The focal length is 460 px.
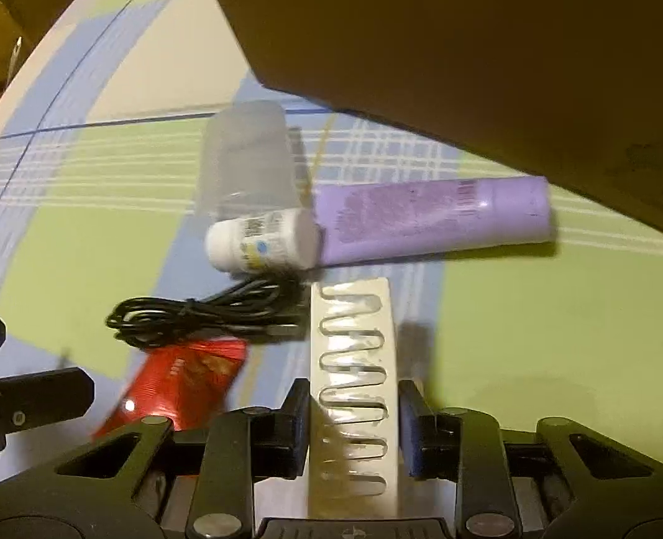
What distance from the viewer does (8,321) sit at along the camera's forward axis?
0.259m

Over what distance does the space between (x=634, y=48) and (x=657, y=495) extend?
5.23 inches

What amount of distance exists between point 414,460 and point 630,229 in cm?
16.1

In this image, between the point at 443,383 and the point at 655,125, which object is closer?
the point at 655,125

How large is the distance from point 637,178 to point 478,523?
0.554 feet

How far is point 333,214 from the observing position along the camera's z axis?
0.724 feet

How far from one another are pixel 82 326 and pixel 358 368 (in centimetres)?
18.5

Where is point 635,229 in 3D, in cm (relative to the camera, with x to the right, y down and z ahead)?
(14.1, -2.0, 18.4)

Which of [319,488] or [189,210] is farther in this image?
[189,210]

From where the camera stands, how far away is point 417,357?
187 mm

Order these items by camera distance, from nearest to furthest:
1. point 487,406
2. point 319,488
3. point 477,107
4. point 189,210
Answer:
point 319,488
point 487,406
point 477,107
point 189,210

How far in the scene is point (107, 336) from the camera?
0.231m

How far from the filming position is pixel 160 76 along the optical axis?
1.066ft

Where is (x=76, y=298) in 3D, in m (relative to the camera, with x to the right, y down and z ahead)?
(-0.154, 0.017, 0.250)

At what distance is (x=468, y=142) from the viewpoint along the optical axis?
8.57 inches

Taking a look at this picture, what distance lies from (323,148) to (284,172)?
0.113 feet

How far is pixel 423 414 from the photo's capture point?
0.105 metres

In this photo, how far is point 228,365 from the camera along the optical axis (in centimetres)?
19.9

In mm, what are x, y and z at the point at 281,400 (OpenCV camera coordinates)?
(-22, 56, 192)

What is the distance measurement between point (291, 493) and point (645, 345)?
0.510 feet

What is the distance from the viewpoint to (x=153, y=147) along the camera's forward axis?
0.948 feet

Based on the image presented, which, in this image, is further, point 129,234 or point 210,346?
point 129,234

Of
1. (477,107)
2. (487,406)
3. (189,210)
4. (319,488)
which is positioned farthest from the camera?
(189,210)
